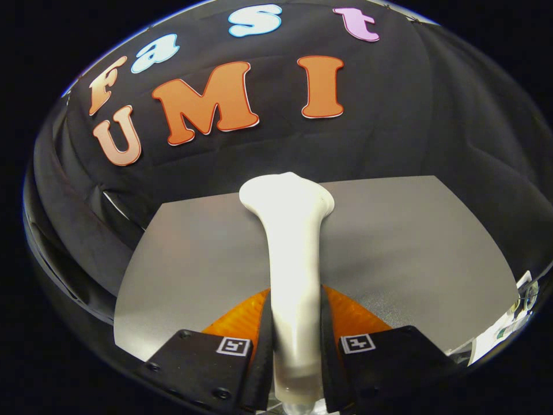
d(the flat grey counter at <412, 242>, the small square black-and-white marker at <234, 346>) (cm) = 21.1
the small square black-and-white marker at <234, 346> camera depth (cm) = 5.7
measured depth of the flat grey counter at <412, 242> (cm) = 17.3
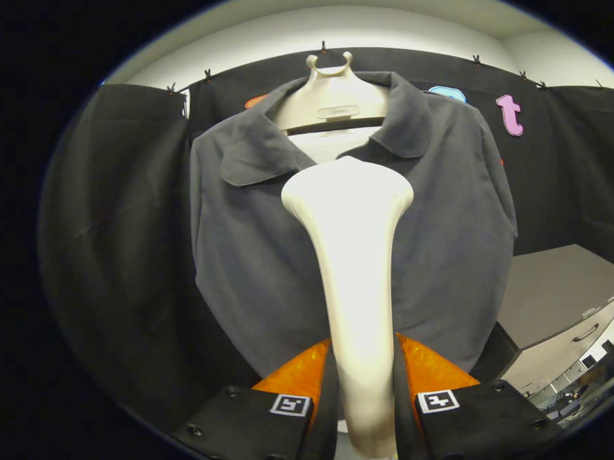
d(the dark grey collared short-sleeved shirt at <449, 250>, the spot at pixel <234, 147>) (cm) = 33.3
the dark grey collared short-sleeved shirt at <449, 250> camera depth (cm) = 26.1
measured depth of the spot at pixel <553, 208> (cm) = 74.8
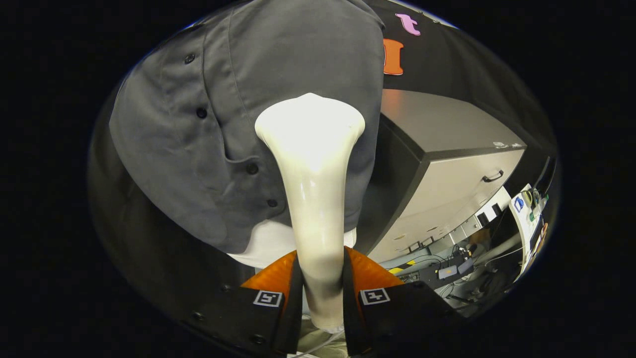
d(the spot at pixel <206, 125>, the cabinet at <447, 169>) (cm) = 33.3
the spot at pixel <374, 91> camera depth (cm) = 15.8
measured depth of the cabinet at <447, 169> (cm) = 18.0
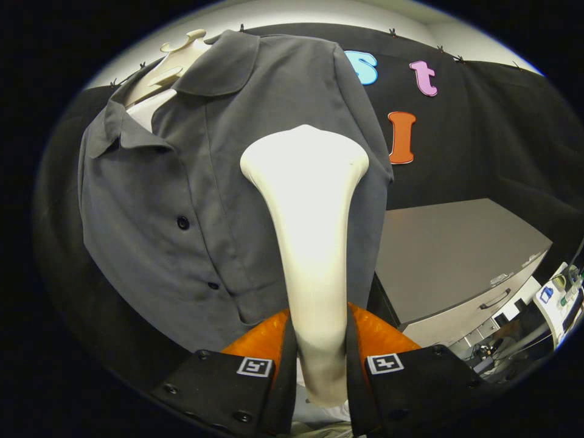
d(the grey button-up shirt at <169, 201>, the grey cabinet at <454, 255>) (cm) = 49.4
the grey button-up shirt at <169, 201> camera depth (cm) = 21.3
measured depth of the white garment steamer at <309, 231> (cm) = 11.0
